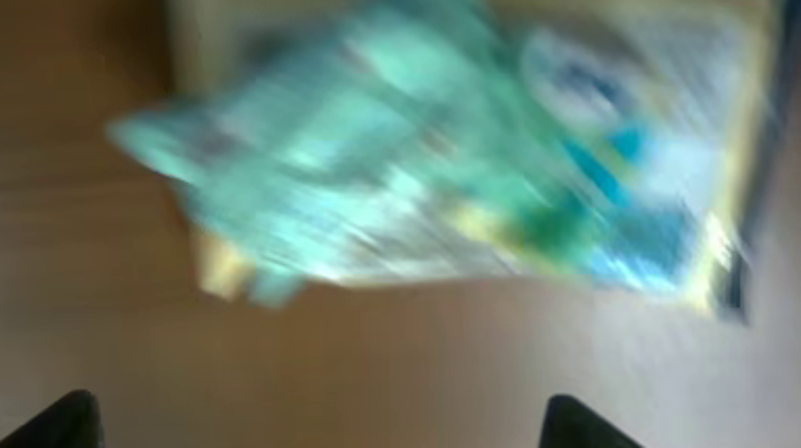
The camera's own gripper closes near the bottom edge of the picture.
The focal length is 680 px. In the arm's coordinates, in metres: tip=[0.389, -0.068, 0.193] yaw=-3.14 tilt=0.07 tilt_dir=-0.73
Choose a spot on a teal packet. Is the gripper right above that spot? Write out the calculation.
Teal packet: pixel (355, 120)
Spot straight below the gripper: (341, 128)
Gap right in the picture ≈ 0.004 m
Gap up in the picture ≈ 0.003 m
Picture right, in the arm's axes = (cos(yaw), sin(yaw)) = (cos(-3.14), sin(-3.14)) = (-1.000, -0.002)
Picture up, in the arm's axes = (-sin(yaw), cos(yaw)) = (0.002, -1.000)
Move = gap right * picture right + gap up * picture up = 0.004 * (-1.000, -0.002) + 0.003 * (0.002, -1.000) = (-0.004, -0.003) m
Goal = tip + move = (0.389, -0.068) + (-0.004, -0.003) = (0.385, -0.071) m
Length of the move = sqrt((-0.004)^2 + (-0.003)^2) = 0.005 m
Lined up (within 0.02 m)? 0.005 < 0.02, so yes
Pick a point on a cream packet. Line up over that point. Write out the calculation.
Cream packet: pixel (659, 164)
Spot straight below the gripper: (341, 128)
Gap right in the picture ≈ 0.116 m
Gap up in the picture ≈ -0.019 m
Picture right, in the arm's axes = (cos(yaw), sin(yaw)) = (cos(-3.14), sin(-3.14)) = (-1.000, -0.002)
Picture up, in the arm's axes = (-sin(yaw), cos(yaw)) = (0.002, -1.000)
Move = gap right * picture right + gap up * picture up = 0.116 * (-1.000, -0.002) + (-0.019) * (0.002, -1.000) = (-0.116, 0.019) m
Goal = tip + move = (0.389, -0.068) + (-0.116, 0.019) = (0.273, -0.049) m
Length of the move = sqrt((-0.116)^2 + 0.019^2) = 0.118 m
Lined up to begin with (within 0.02 m)? 0.118 >= 0.02, so no
